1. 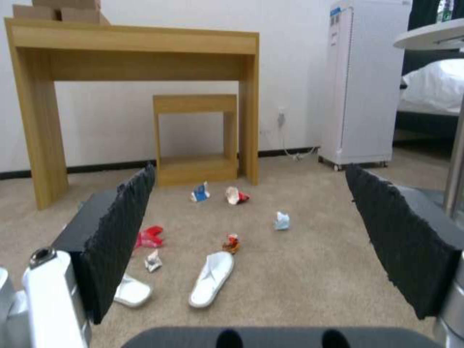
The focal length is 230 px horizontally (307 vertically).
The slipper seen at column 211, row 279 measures 3.6 inches across.
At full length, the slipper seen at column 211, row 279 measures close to 9.1 inches.
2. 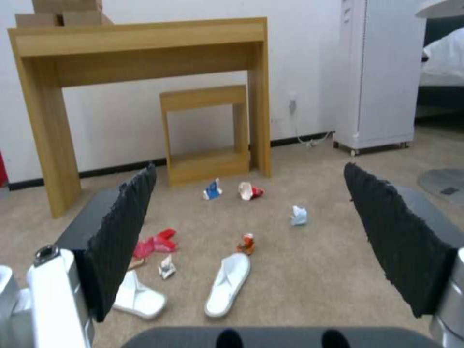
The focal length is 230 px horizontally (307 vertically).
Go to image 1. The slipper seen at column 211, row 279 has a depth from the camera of 32.2 inches.
